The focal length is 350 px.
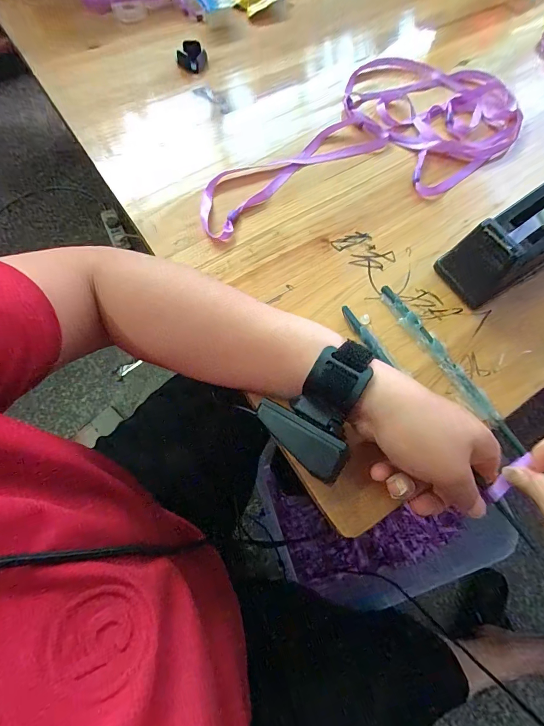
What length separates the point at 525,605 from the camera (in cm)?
79.5

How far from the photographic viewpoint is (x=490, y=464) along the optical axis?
255mm

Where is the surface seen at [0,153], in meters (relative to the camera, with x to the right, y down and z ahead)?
(-1.176, -0.909, 1.503)

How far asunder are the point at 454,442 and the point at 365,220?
25.8cm

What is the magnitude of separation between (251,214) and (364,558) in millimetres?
716

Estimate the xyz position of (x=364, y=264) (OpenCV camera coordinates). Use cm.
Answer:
(9.3, -9.9, 34.9)

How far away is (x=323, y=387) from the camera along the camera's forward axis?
0.220m

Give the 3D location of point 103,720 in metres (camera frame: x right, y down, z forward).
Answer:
(-0.077, 0.164, 0.159)

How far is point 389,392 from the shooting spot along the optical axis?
215 mm

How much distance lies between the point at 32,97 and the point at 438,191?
1.915 metres

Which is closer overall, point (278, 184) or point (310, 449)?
point (310, 449)

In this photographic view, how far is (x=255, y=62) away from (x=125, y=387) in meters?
0.863

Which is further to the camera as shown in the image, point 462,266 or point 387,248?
point 387,248

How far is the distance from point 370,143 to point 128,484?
44.5cm

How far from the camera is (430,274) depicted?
0.348 m

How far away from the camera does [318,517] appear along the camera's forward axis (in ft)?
2.547

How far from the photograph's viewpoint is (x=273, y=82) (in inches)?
18.64

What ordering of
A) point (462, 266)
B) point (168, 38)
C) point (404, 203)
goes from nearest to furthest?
point (462, 266) → point (404, 203) → point (168, 38)

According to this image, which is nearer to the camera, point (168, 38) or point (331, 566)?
point (168, 38)

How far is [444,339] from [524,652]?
0.849 m

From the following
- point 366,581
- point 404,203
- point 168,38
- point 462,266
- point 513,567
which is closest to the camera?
point 462,266

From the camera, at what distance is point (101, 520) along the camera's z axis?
22.1 centimetres

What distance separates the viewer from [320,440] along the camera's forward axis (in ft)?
0.751
